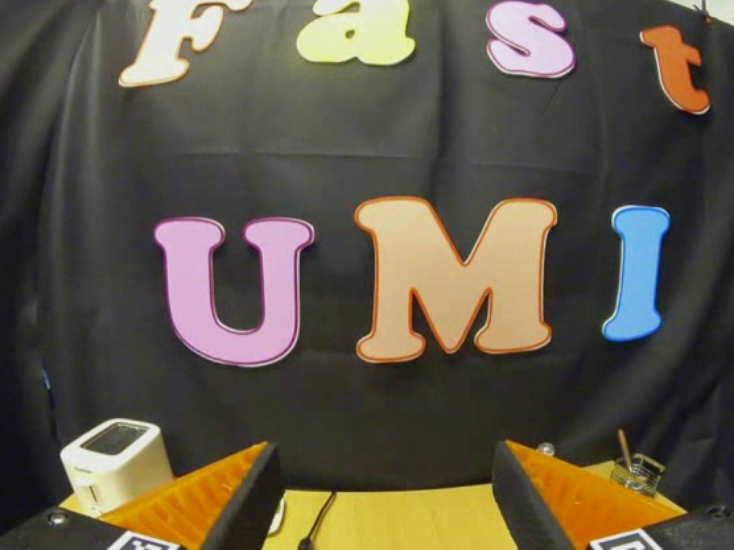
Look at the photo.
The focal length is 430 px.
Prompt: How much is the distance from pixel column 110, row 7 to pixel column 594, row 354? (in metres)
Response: Roughly 1.50 metres.

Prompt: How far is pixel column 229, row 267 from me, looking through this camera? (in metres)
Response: Roughly 0.74 metres.

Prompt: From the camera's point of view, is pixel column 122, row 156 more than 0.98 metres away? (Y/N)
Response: N.

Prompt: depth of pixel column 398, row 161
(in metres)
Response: Roughly 0.70 metres.

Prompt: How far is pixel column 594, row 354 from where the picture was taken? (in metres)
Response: Roughly 0.73 metres.

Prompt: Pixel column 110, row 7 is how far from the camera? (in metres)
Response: Roughly 0.74 metres.

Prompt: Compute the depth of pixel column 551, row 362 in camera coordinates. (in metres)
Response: Roughly 0.73 metres.

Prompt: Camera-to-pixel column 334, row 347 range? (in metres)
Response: Roughly 0.74 metres.

